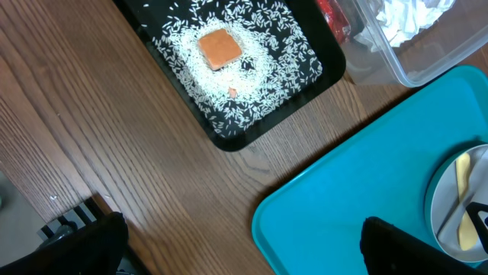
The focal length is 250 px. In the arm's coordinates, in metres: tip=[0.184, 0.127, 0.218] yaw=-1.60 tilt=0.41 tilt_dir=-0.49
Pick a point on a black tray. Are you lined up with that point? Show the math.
Black tray: at (139, 15)
Spot straight below the gripper: (210, 148)
Gap right in the picture ≈ -0.082 m
Gap up in the picture ≈ 0.156 m
Picture right, in the arm's axes = (cos(yaw), sin(yaw)) = (cos(-1.60), sin(-1.60)) = (-0.029, -1.000)
Picture up, in the arm's axes = (-sin(yaw), cos(yaw)) = (1.000, -0.029)
Move = gap right × picture right + gap up × picture up = -0.082 × (-0.029, -1.000) + 0.156 × (1.000, -0.029) = (0.158, 0.077) m
Target = tip + move = (0.184, 0.127) + (0.158, 0.077) = (0.342, 0.204) m
Distance to move = √(0.158² + 0.077²) = 0.176 m
Lined up (within 0.02 m)? 0.176 ≥ 0.02, so no
